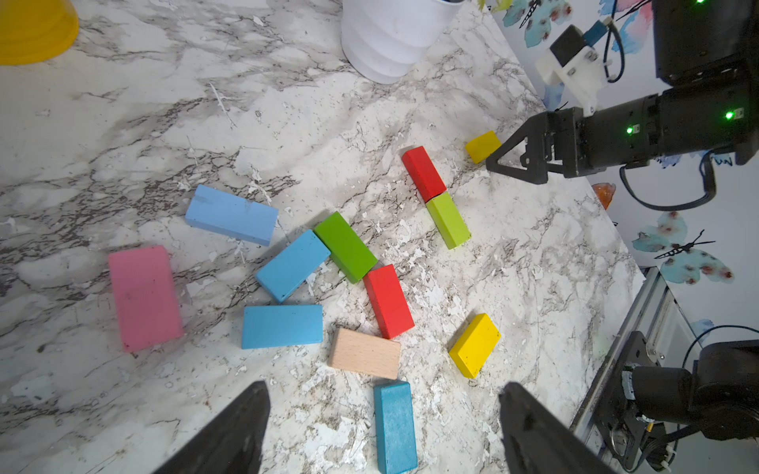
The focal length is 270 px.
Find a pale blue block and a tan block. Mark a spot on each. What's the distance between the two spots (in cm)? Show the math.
Pale blue block: at (232, 214), depth ≈ 20.9 cm
Tan block: at (364, 353), depth ≈ 22.5 cm
Difference across the image ≈ 15.0 cm
Depth difference = 22.5 − 20.9 = 1.6 cm
Total distance = √(difference across the image² + depth difference²) = √(15.0² + 1.6²) = 15.1 cm
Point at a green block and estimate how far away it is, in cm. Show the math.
Location: (344, 245)
Edges: (323, 221), (366, 274)
Apparent size = √((366 − 323)² + (274 − 221)²) = 68 px
Real size ≈ 6.0 cm
Distance = focal length × real size ÷ apparent size = 270 × 6.0 ÷ 68 = 23.8 cm
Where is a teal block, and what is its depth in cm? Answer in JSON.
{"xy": [394, 427], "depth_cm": 21.9}
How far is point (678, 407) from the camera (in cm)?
31.7
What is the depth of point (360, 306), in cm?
25.1
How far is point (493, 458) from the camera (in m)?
0.266
